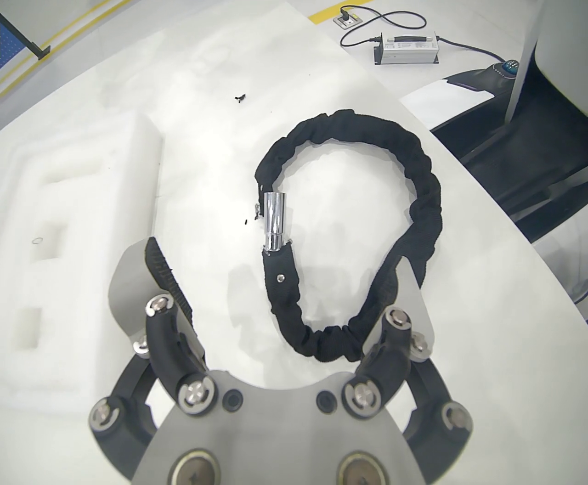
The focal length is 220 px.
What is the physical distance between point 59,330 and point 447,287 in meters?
0.336

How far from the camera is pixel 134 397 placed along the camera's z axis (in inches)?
2.85

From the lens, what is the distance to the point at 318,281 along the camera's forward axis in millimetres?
198

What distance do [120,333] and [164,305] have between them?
0.144m

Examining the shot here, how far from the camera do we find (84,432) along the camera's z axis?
183 millimetres

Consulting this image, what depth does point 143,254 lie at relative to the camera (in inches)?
3.81

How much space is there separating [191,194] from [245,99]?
14.8 cm

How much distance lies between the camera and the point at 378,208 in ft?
0.695

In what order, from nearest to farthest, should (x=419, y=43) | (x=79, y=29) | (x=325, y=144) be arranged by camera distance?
(x=325, y=144), (x=419, y=43), (x=79, y=29)

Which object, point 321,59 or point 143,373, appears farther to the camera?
point 321,59

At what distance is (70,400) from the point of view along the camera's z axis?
0.154m

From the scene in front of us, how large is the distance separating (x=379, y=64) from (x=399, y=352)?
141.4 cm

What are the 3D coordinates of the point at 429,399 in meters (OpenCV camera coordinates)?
(0.050, 0.052, 0.070)

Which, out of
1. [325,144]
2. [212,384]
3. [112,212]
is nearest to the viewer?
[212,384]

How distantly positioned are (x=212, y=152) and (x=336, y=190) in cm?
15.3

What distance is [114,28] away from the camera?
164.0cm

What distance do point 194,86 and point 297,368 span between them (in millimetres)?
378

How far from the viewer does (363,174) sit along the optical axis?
0.225 m

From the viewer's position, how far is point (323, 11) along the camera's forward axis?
4.078 ft

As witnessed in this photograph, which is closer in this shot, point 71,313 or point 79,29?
point 71,313

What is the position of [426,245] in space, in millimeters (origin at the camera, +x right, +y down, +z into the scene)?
(118, -1, 176)

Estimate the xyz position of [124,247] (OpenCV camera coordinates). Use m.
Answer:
(-0.148, 0.001, 0.202)

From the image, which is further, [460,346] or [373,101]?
[373,101]
